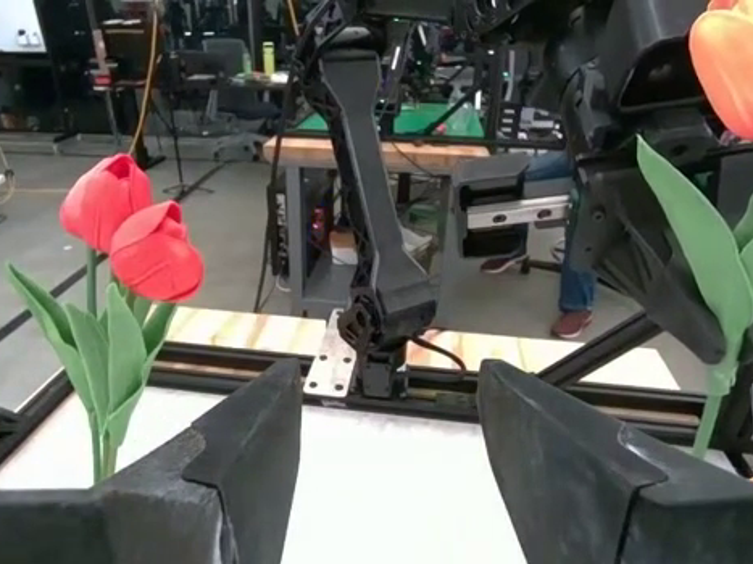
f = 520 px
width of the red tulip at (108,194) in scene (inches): 1.7
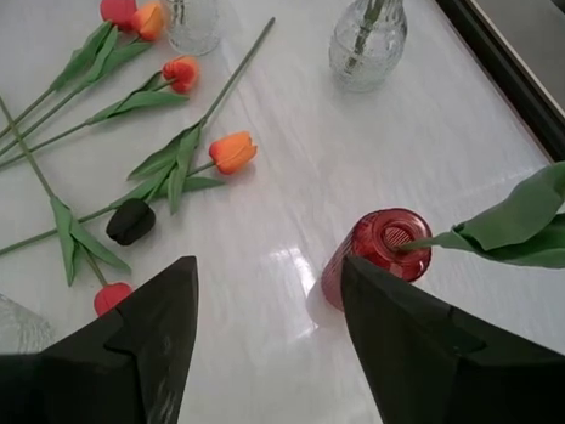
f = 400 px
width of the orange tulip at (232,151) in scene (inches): 1.6
